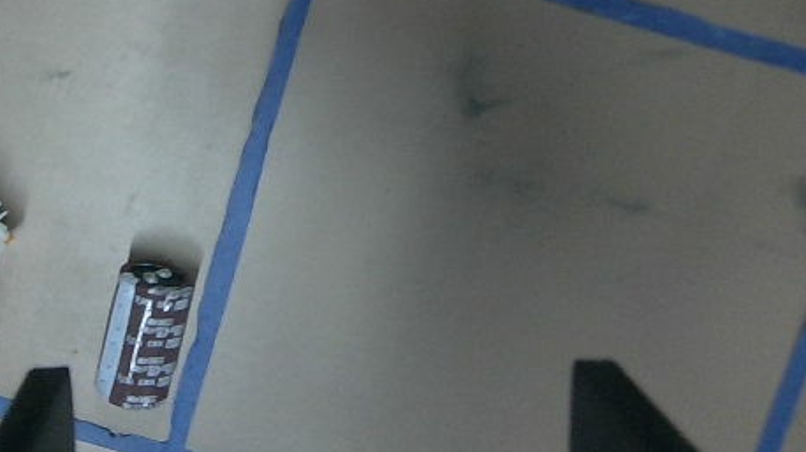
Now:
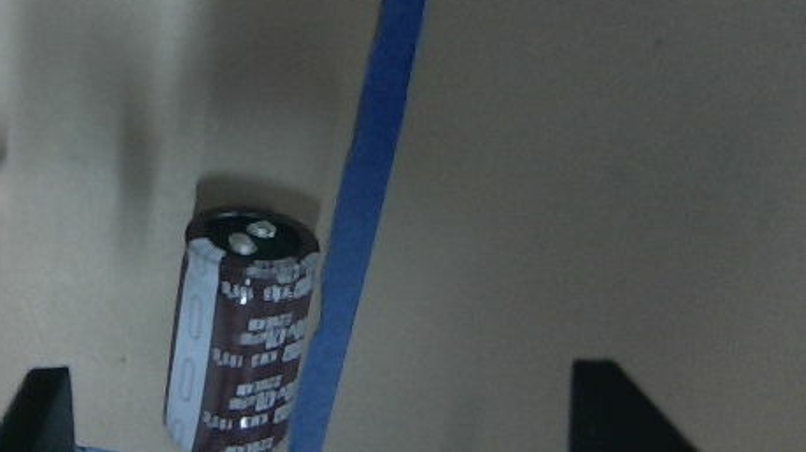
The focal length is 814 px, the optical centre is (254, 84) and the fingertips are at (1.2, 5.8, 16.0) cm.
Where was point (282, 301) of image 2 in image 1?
[168, 311]
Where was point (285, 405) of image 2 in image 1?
[165, 377]
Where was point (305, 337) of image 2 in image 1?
[182, 340]
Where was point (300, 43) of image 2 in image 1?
[195, 170]
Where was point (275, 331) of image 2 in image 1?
[162, 328]
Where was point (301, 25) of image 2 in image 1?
[197, 160]
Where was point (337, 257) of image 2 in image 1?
[207, 299]
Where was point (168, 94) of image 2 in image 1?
[119, 192]
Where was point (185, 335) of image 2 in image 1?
[112, 328]
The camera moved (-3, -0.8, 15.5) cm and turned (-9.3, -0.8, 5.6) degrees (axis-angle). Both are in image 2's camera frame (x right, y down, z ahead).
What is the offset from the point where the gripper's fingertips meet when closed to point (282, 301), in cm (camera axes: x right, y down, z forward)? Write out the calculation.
Same point in image 1: (168, 311)
Lens distortion: small
Without the rotation = (168, 311) rotated by (9.3, 0.8, -5.6) degrees = (198, 180)
Parallax in y = 180 - 301 = -121 px
Pixels from centre = 180 - 84 = 96 px
Depth = (focal length * move down - pixels from centre * move ahead) / parallax = (814 * (-0.8) - 96 * 15.5) / (-121) = (-651.2 - 1488) / (-121) = -2139.2 / (-121) = 17.7 cm
Right of the camera = (x - centre x) * depth / focal length = (282 - 254) * 17.7 / 814 = 0.6 cm
Down from the camera = (y - centre y) * depth / focal length = (301 - 84) * 17.7 / 814 = 4.7 cm
Offset = (right, down, depth) - fingertips = (0.6, 4.7, 17.7) - (1.2, 5.8, 16.0) = (-0.6, -1.1, 1.7) cm
Is that point where the fingertips would close? no
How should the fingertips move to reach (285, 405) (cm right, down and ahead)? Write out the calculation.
Same point in image 1: (165, 377)
Lens distortion: small
Without the rotation = (165, 377) rotated by (9.3, 0.8, -5.6) degrees = (202, 241)
Parallax in y = 241 - 405 = -164 px
Pixels from centre = 241 - 84 = 157 px
Depth = (focal length * move down - pixels from centre * move ahead) / parallax = (814 * (-0.8) - 157 * 15.5) / (-164) = (-651.2 - 2433.5) / (-164) = -3084.7 / (-164) = 18.8 cm
Right of the camera = (x - centre x) * depth / focal length = (285 - 254) * 18.8 / 814 = 0.7 cm
Down from the camera = (y - centre y) * depth / focal length = (405 - 84) * 18.8 / 814 = 7.4 cm
Offset = (right, down, depth) - fingertips = (0.7, 7.4, 18.8) - (1.2, 5.8, 16.0) = (-0.5, 1.6, 2.8) cm
Is that point where the fingertips would close? no
